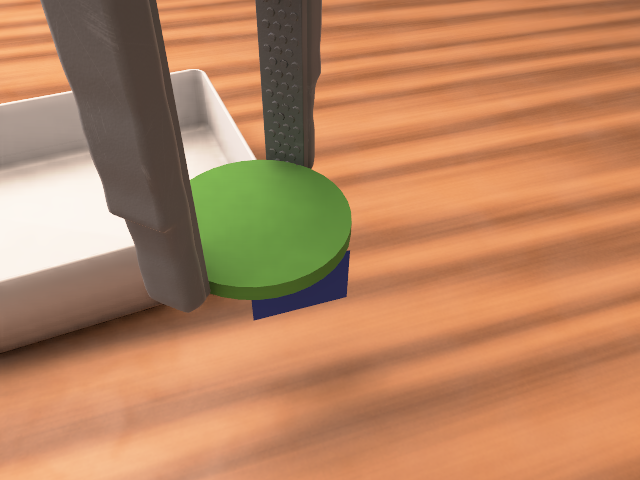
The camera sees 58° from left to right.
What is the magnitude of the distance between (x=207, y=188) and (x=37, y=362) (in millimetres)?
181

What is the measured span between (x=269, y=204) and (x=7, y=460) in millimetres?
194

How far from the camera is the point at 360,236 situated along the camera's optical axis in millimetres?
395

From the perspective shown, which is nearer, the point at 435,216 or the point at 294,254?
the point at 294,254

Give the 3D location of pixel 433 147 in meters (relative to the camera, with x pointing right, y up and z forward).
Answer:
(0.093, 0.076, 0.472)

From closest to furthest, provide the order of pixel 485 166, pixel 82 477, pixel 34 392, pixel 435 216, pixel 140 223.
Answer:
pixel 140 223 < pixel 82 477 < pixel 34 392 < pixel 435 216 < pixel 485 166

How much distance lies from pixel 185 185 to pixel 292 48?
0.068 meters

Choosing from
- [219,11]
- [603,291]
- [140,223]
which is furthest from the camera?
[219,11]

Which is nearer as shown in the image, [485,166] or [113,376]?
[113,376]

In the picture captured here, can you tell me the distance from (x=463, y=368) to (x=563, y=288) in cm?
9.5

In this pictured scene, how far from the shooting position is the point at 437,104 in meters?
0.520

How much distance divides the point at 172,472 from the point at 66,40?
8.71 inches

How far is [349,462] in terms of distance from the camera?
28.1 centimetres

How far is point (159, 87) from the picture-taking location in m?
0.126

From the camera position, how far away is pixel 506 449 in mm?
287

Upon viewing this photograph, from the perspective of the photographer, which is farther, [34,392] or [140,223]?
[34,392]

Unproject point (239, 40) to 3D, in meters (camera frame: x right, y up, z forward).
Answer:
(-0.085, 0.210, 0.605)

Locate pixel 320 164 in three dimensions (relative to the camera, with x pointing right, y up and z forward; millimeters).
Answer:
(0, 59, 453)

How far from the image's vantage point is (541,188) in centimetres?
43.6

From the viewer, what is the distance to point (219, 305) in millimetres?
350

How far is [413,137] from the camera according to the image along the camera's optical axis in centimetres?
48.2

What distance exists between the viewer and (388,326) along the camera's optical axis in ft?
1.117

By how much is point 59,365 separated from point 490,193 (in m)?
0.312
